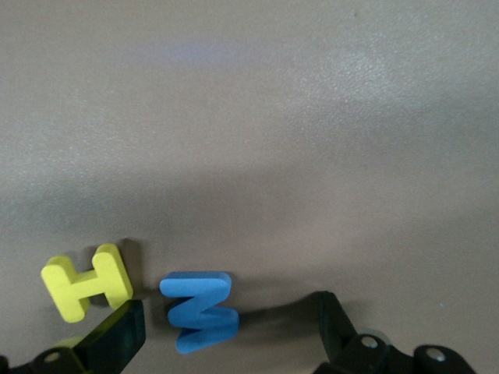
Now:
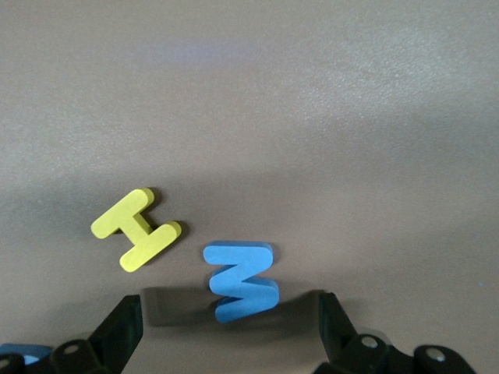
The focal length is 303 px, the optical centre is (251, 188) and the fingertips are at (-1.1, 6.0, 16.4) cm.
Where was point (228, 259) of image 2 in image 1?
[184, 292]
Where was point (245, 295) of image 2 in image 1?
[203, 327]
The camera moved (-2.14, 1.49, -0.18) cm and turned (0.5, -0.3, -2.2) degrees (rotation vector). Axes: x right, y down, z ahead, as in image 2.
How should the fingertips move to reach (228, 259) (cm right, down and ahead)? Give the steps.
In image 1: (184, 292)
Lens distortion: small
Corrected for the turn = (184, 292) rotated by (-0.5, 0.3, 2.2) degrees = (181, 292)
Shift in x = 181 - 228 = -47 px
Pixels from centre = 181 - 251 = -70 px
Depth = (focal length * move right - pixels from centre * move ahead) / shift = (303 * (-2.14) - (-70) * (-0.18)) / (-47) = (-648.42 - 12.6) / (-47) = -661.02 / (-47) = 14.1 cm
Right of the camera = (x - centre x) * depth / focal length = (228 - 251) * 14.1 / 303 = -1.1 cm
Down from the camera = (y - centre y) * depth / focal length = (259 - 188) * 14.1 / 303 = 3.3 cm
From the fingertips = (right, down, depth) - fingertips = (-1.1, 3.3, 14.1) - (-1.1, 6.0, 16.4) = (0.0, -2.7, -2.3) cm
Is that point where the fingertips would close? no
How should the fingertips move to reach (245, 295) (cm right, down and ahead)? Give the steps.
In image 1: (203, 327)
Lens distortion: small
Corrected for the turn = (203, 327) rotated by (-0.5, 0.3, 2.2) degrees = (199, 328)
Shift in x = 199 - 245 = -46 px
Pixels from centre = 199 - 251 = -52 px
Depth = (focal length * move right - pixels from centre * move ahead) / shift = (303 * (-2.14) - (-52) * (-0.18)) / (-46) = (-648.42 - 9.36) / (-46) = -657.78 / (-46) = 14.3 cm
Right of the camera = (x - centre x) * depth / focal length = (245 - 251) * 14.3 / 303 = -0.3 cm
Down from the camera = (y - centre y) * depth / focal length = (295 - 188) * 14.3 / 303 = 5.0 cm
From the fingertips = (right, down, depth) - fingertips = (-0.3, 5.0, 14.3) - (-1.1, 6.0, 16.4) = (0.8, -1.0, -2.1) cm
Is that point where the fingertips would close? maybe
